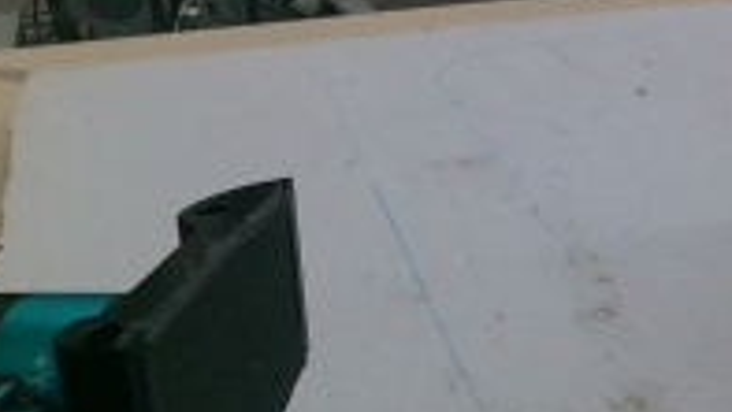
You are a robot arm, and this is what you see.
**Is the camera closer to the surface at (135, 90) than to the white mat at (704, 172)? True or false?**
False

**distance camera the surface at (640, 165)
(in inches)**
13.2

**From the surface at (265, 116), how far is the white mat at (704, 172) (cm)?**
19.6

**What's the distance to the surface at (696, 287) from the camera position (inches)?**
10.8

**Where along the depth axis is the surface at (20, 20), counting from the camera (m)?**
2.004

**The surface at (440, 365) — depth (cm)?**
25.4

